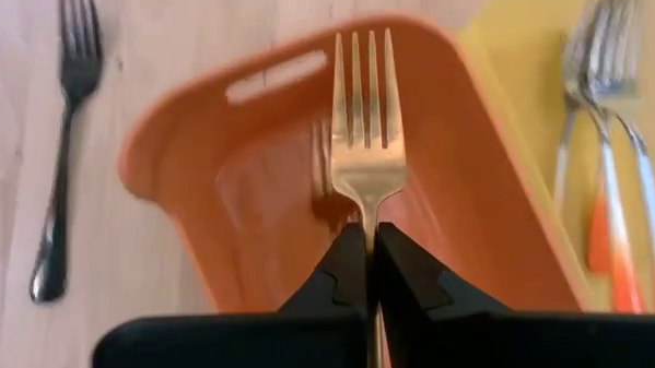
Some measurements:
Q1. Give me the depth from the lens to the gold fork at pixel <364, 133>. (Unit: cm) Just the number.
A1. 11.4

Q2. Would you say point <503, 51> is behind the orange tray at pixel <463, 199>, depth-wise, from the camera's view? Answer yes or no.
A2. Yes

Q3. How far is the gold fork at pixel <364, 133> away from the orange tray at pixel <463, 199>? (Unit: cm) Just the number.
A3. 9.6

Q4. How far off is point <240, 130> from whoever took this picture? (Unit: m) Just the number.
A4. 0.185

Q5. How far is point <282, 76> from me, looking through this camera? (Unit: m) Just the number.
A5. 0.163

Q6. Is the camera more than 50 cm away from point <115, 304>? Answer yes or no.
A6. No

